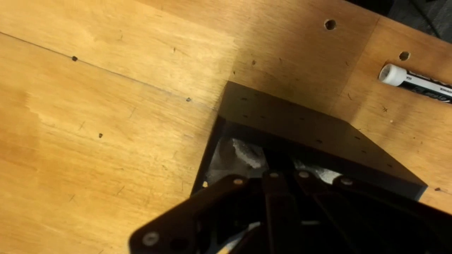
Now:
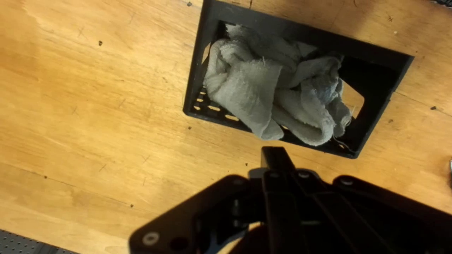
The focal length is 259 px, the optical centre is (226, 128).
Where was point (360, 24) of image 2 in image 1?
[356, 115]
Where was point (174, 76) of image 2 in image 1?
[174, 163]
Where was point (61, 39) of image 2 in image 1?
[62, 132]
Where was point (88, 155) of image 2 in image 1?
[85, 241]
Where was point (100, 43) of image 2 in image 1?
[100, 135]
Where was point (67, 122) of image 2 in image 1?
[65, 209]
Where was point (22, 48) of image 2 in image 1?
[23, 141]
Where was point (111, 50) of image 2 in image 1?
[111, 142]
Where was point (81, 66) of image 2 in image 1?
[81, 157]
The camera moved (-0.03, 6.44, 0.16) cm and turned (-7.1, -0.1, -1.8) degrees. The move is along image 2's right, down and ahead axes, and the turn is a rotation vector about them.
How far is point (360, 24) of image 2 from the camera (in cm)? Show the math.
Same point in image 1: (356, 115)
Lens distortion: small
Corrected for the turn = (356, 115) rotated by (7.1, 0.1, 1.8) degrees = (359, 87)
Shift in y = 87 - 24 = 63 px
Pixels from centre = 87 - 128 = -41 px
Depth = (focal length × move down - pixels from centre × move ahead) / shift = (259 × 6.44 - (-41) × 0.16) / 63 = (1667.96 - (-6.56)) / 63 = 1674.52 / 63 = 26.6 cm
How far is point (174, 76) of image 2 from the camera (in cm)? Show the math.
Same point in image 1: (174, 163)
Lens distortion: small
Corrected for the turn = (174, 163) rotated by (7.1, 0.1, 1.8) degrees = (174, 129)
Shift in y = 129 - 76 = 53 px
Pixels from centre = 129 - 128 = 1 px
Depth = (focal length × move down - pixels from centre × move ahead) / shift = (259 × 6.44 - 1 × 0.16) / 53 = (1667.96 - 0.16) / 53 = 1667.8 / 53 = 31.5 cm
